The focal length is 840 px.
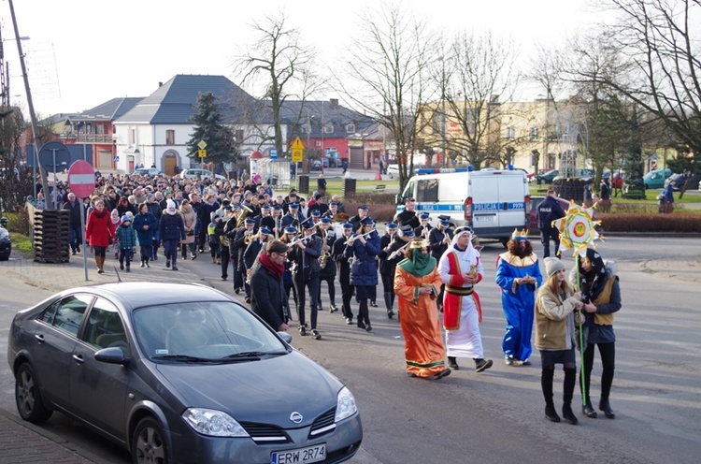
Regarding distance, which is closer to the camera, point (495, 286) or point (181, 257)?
point (495, 286)

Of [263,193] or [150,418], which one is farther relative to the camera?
[263,193]

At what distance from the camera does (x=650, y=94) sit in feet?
84.6

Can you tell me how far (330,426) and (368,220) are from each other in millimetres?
8500

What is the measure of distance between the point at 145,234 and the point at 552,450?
1533 centimetres

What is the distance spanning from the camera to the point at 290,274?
1409 centimetres

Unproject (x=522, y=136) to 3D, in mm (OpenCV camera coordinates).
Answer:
(8420, -4678, 40875)

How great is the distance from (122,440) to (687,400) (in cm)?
602

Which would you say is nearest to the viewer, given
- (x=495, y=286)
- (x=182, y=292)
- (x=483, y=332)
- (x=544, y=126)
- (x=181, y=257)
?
(x=182, y=292)

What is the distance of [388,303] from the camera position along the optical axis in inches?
574

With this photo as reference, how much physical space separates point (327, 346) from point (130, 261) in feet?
36.6

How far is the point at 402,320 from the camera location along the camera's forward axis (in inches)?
407

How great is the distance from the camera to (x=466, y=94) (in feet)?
132

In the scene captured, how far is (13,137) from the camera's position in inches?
1622

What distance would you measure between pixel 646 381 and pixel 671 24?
18.2 m

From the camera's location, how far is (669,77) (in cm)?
2572

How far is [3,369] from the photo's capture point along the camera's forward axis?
10141 millimetres

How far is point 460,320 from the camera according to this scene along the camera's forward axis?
418 inches

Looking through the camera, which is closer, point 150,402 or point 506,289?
point 150,402

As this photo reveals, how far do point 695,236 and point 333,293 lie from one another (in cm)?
1876

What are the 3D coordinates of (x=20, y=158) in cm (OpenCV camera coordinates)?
(-1653, -367, 4188)

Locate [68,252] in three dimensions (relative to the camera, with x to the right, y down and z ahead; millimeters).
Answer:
(-7553, 539, 22438)

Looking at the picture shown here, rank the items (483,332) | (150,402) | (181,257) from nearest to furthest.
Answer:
1. (150,402)
2. (483,332)
3. (181,257)
